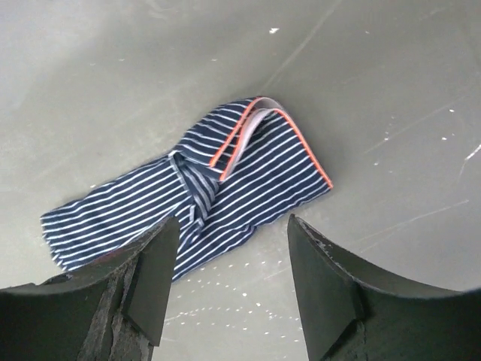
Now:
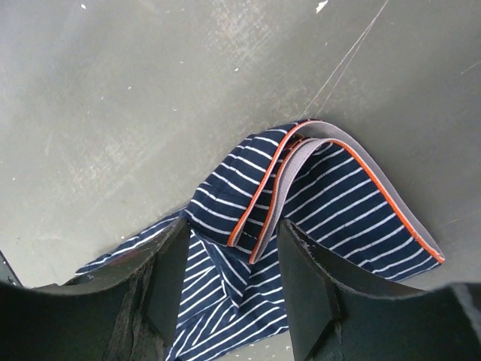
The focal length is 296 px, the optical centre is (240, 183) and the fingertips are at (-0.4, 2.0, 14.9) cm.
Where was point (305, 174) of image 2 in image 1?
[258, 132]
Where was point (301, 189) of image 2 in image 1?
[253, 142]
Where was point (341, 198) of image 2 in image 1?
[279, 147]
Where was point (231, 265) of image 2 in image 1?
[201, 193]
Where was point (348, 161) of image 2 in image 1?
[284, 124]
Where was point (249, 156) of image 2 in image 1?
[219, 120]
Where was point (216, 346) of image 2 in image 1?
[177, 267]
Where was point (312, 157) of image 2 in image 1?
[263, 121]
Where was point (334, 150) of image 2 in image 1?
[276, 116]
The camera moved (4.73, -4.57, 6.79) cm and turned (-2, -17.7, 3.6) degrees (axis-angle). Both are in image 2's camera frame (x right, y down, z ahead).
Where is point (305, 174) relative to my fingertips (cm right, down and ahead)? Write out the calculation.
Match in image 1: (258, 132)
Lens distortion: small
Corrected for the turn = (258, 132) rotated by (2, 17.7, -3.6) degrees = (351, 113)
Parallax in y = 113 − 174 = -61 px
Pixels from centre = 113 − 183 = -70 px
Depth = (focal length × move down − pixels from centre × move ahead) ÷ parallax = (296 × (-4.57) − (-70) × 6.79) ÷ (-61) = (-1352.72 − (-475.3)) ÷ (-61) = -877.42 ÷ (-61) = 14.4 cm
Right of the camera = (x − centre x) × depth ÷ focal length = (305 − 240) × 14.4 ÷ 296 = 3.2 cm
Down from the camera = (y − centre y) × depth ÷ focal length = (174 − 183) × 14.4 ÷ 296 = -0.4 cm
From the fingertips = (right, down, depth) − fingertips = (3.2, -0.4, 14.4) − (-0.4, 2.0, 14.9) = (3.6, -2.4, -0.5) cm
Would the fingertips close on that exact spot? no
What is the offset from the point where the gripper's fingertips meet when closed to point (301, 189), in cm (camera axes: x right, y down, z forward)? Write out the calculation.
Match in image 1: (253, 142)
Lens distortion: small
Corrected for the turn = (253, 142) rotated by (2, 17.7, -3.6) degrees = (346, 125)
Parallax in y = 125 − 189 = -64 px
Pixels from centre = 125 − 183 = -58 px
Depth = (focal length × move down − pixels from centre × move ahead) ÷ parallax = (296 × (-4.57) − (-58) × 6.79) ÷ (-64) = (-1352.72 − (-393.82)) ÷ (-64) = -958.9 ÷ (-64) = 15.0 cm
Right of the camera = (x − centre x) × depth ÷ focal length = (301 − 240) × 15.0 ÷ 296 = 3.1 cm
Down from the camera = (y − centre y) × depth ÷ focal length = (189 − 183) × 15.0 ÷ 296 = 0.3 cm
From the fingertips = (right, down, depth) − fingertips = (3.1, 0.3, 15.0) − (-0.4, 2.0, 14.9) = (3.5, -1.7, 0.1) cm
Would the fingertips close on that exact spot? maybe
